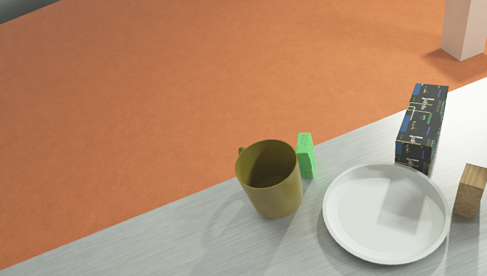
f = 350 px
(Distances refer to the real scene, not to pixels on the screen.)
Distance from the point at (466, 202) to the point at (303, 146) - 208 mm
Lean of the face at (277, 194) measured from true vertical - 3°
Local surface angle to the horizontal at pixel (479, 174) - 0°
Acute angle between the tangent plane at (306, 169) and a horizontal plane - 90°
